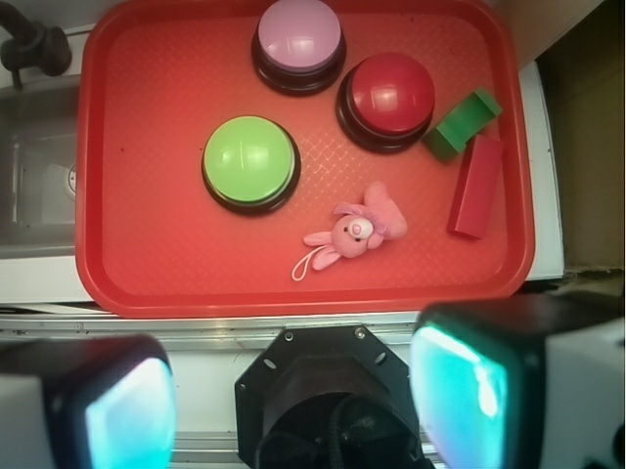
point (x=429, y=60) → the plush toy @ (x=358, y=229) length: 19 cm
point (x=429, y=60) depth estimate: 30 cm
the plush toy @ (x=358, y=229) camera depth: 26 cm
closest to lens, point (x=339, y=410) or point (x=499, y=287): point (x=339, y=410)
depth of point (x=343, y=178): 29 cm
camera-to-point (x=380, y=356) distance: 26 cm
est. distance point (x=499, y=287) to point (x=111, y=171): 37 cm
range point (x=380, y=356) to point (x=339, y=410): 8 cm
